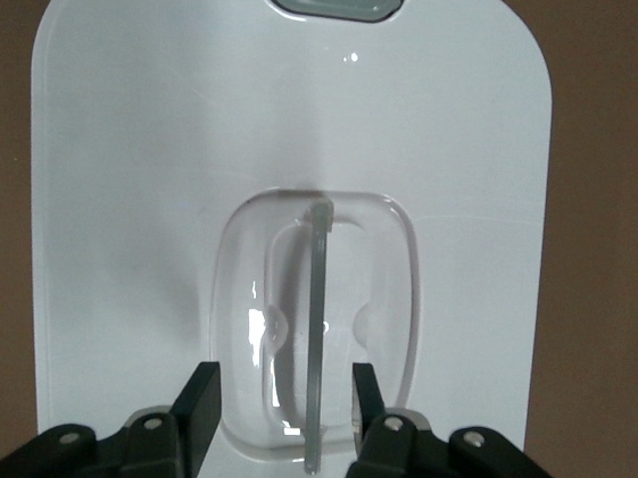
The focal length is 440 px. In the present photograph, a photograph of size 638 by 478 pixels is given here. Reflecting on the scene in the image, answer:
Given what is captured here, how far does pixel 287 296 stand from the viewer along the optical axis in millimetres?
197

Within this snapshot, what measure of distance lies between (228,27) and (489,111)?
12.4 cm

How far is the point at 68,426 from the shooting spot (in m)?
0.11

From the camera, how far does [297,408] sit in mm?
206

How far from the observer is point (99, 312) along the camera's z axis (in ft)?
0.59

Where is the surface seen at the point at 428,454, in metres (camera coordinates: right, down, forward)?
(0.027, 0.054, 0.110)

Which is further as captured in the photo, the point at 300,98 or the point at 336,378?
the point at 336,378

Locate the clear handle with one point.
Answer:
(316,333)

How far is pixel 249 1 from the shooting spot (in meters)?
0.18

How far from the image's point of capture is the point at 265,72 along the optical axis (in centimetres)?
18.2

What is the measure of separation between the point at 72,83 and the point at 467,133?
0.560 feet

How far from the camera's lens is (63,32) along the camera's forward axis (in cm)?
16.5

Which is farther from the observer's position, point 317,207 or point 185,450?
point 317,207

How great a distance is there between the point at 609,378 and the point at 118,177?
48.7cm

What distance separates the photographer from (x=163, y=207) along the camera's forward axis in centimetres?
18.1

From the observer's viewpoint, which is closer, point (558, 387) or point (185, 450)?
point (185, 450)

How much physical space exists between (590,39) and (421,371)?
1.189ft

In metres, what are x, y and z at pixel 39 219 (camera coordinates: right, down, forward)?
(-0.112, -0.008, 0.173)
